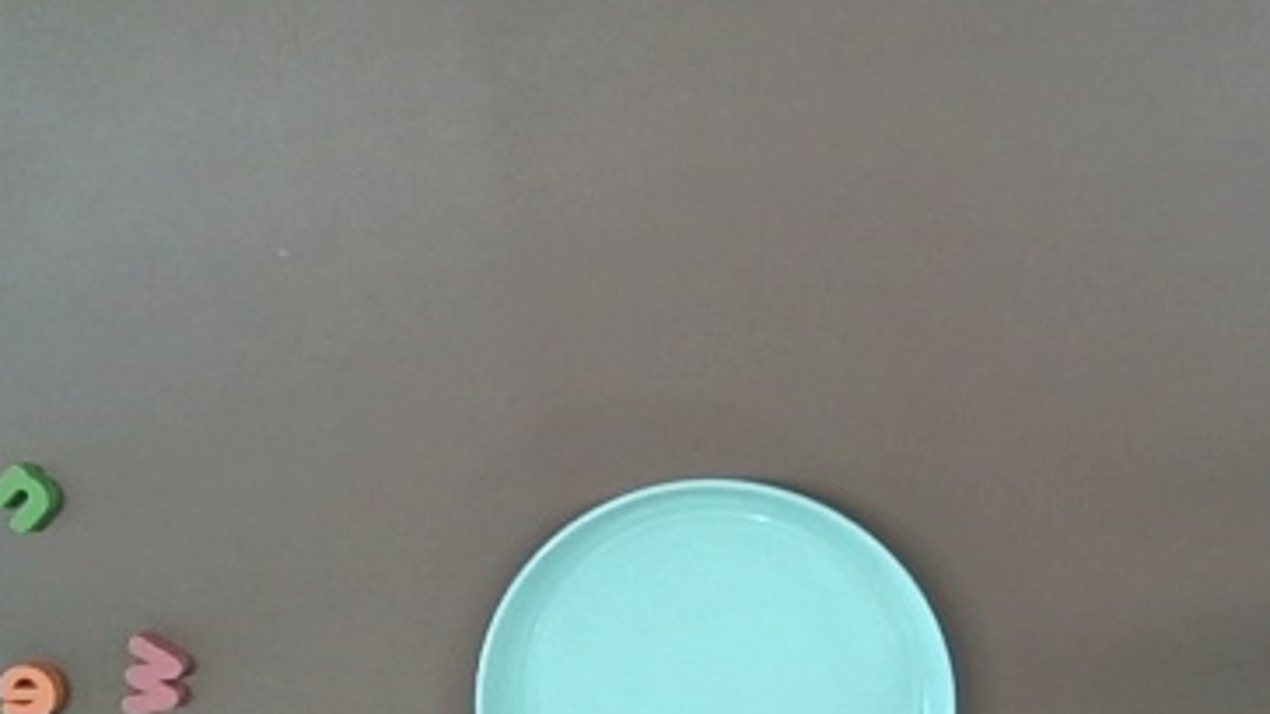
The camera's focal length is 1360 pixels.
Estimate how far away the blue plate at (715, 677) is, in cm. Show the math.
Actual size ~ 19.7 cm
Edges: (477, 708), (953, 708)
Apparent size = 953 - 477 = 476 px
Distance from the camera = focal length * actual size / apparent size = 1360 * 19.7 / 476 = 56.3 cm
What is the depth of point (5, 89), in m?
0.546
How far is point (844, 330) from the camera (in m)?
0.554
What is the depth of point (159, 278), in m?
0.558
